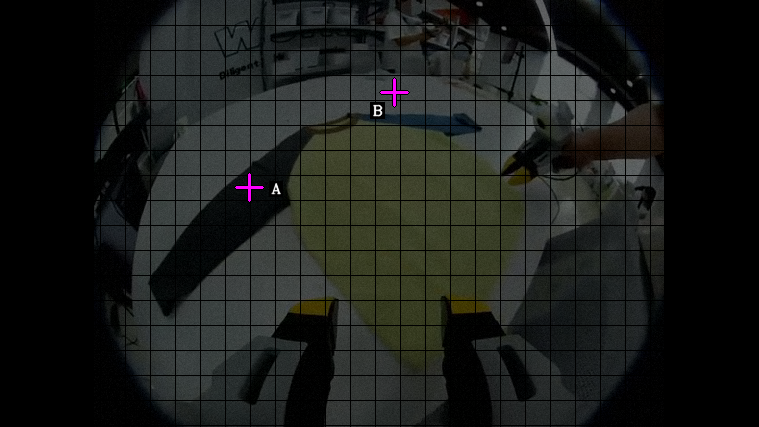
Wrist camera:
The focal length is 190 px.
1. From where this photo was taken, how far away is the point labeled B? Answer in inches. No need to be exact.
25 in.
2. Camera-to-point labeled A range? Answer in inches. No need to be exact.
9 in.
